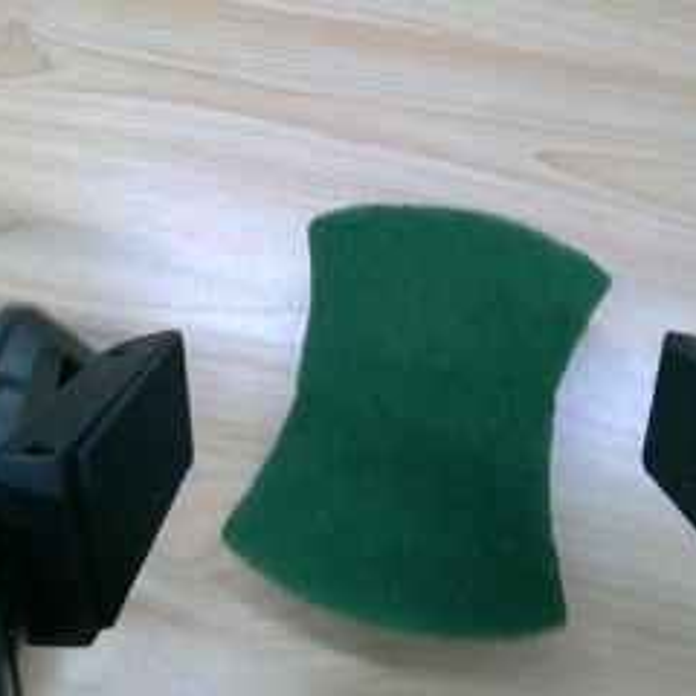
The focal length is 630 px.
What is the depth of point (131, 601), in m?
0.161
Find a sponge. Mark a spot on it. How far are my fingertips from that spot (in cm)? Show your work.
Where the fingertips would meet: pixel (417, 384), depth ≈ 11.2 cm
Sponge: pixel (430, 416), depth ≈ 14.3 cm
Ahead = object depth - fingertip depth = 14.3 - 11.2 = 3.1 cm
Right of the fingertips ≈ 0.6 cm
Down from the fingertips ≈ 0.9 cm
Total distance = √(ahead² + right² + down²) = √(3.1² + 0.6² + 0.9²) = 3.3 cm
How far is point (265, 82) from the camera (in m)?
0.214
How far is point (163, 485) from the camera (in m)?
0.090
